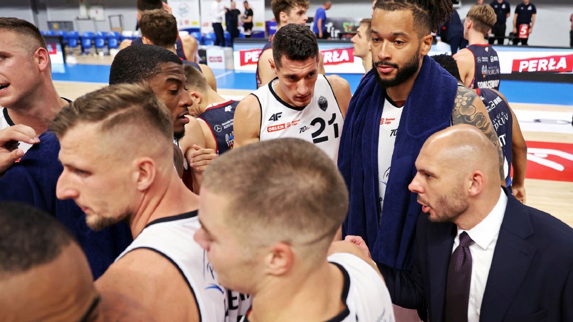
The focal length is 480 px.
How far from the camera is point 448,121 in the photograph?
8.21 ft

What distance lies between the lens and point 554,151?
23.8ft

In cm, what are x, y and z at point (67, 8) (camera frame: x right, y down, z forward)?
(-1075, -748, 2345)

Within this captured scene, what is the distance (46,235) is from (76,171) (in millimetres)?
634

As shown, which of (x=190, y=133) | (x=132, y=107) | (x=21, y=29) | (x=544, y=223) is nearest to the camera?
(x=132, y=107)

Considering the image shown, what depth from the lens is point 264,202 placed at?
3.59 ft

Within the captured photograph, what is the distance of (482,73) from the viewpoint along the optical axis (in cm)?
568

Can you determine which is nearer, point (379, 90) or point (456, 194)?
point (456, 194)

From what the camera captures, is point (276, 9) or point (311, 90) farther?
point (276, 9)

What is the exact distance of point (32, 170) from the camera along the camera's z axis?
6.10 feet

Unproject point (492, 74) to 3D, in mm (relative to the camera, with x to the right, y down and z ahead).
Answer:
(2487, -1049, 5781)

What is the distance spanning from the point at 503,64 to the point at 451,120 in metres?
10.7

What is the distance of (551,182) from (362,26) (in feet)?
10.7

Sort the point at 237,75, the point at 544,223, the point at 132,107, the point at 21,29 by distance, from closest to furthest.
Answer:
1. the point at 132,107
2. the point at 544,223
3. the point at 21,29
4. the point at 237,75

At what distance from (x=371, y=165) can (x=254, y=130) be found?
1023mm

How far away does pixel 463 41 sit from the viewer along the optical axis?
42.8 ft

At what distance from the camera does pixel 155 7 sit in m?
5.91

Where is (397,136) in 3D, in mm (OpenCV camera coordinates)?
(598, -134, 2580)

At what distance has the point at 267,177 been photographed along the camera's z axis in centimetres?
110

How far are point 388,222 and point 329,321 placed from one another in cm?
147

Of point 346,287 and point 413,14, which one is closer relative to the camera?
point 346,287

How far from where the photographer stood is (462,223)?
6.75 ft

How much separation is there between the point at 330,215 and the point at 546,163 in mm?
6688
